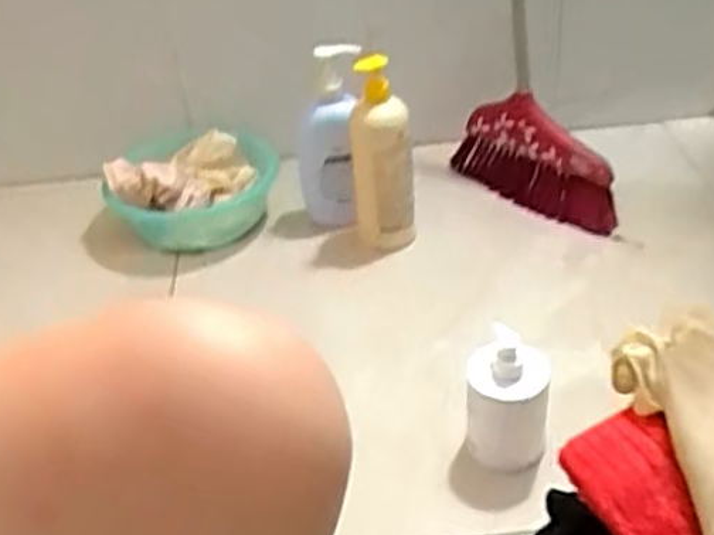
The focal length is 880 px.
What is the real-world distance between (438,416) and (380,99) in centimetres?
43.7

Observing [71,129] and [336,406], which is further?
[71,129]

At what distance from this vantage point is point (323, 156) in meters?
1.27

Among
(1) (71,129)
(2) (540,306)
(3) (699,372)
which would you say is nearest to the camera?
(3) (699,372)

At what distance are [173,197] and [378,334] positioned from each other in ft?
1.30

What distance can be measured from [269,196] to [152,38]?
29.2 centimetres

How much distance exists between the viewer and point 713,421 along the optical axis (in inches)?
13.16

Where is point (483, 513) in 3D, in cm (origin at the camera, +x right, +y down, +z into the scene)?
(12.9, 25.0, 88.7)

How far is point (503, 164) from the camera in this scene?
135.0cm

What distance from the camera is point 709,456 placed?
0.33 meters

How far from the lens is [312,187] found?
4.315 ft

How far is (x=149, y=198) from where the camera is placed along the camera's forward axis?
1.28m

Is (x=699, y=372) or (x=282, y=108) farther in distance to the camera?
(x=282, y=108)

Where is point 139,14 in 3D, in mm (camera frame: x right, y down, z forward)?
(-321, -373, 1322)

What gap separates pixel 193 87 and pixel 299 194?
0.773ft

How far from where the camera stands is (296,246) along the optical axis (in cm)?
125.8

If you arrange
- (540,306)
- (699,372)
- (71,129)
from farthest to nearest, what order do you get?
(71,129) → (540,306) → (699,372)

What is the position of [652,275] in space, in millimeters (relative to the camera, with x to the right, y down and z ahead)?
(386, 10, 1137)

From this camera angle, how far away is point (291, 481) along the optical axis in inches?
13.63

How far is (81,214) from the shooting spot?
136.7 centimetres

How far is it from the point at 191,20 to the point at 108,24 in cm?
14.3

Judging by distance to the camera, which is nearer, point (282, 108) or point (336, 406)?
point (336, 406)

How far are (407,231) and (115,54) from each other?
0.53 m
